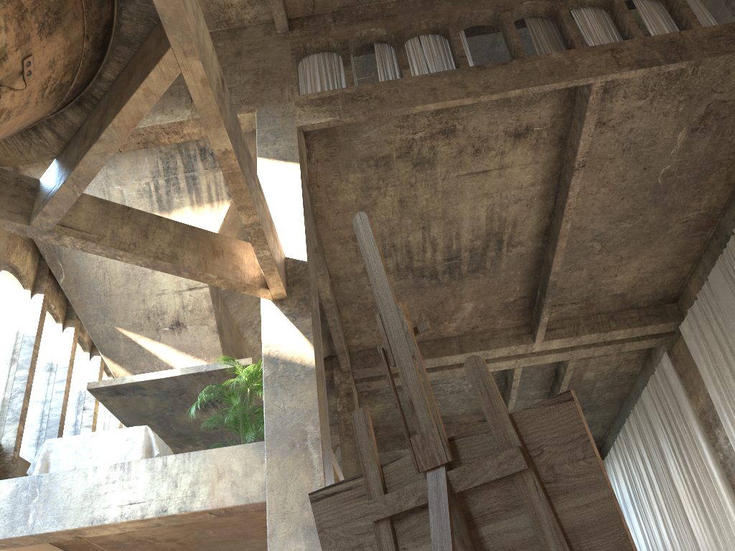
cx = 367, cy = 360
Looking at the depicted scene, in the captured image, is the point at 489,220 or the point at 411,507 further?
the point at 489,220

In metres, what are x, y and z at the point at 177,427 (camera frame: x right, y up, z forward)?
(-3.40, -1.20, 11.29)

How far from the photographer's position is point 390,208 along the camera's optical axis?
11.7 meters

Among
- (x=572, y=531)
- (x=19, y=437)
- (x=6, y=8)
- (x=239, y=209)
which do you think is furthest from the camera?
(x=19, y=437)

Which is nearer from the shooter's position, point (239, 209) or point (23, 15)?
point (23, 15)

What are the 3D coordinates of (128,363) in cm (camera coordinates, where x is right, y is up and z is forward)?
(-391, -4, 1033)

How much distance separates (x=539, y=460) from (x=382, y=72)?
402 inches

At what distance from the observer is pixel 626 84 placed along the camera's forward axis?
9.92 m

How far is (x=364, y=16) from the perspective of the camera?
10.5 meters

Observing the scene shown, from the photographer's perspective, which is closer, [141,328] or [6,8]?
[6,8]

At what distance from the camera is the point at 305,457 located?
657 cm

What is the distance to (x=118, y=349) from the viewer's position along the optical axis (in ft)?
33.8

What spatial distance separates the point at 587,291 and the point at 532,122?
545 cm

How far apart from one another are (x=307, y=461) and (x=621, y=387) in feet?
49.7

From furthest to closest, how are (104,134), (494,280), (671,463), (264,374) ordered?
(671,463) → (494,280) → (264,374) → (104,134)

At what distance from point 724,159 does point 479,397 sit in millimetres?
12583

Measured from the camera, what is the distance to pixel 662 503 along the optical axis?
1777 centimetres

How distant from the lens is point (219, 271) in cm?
722

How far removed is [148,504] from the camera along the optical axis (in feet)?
22.7

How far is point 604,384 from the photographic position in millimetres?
18877

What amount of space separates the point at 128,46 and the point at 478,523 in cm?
564

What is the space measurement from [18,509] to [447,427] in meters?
14.8

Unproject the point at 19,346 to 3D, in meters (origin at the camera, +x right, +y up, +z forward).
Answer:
(-5.30, 0.21, 9.59)
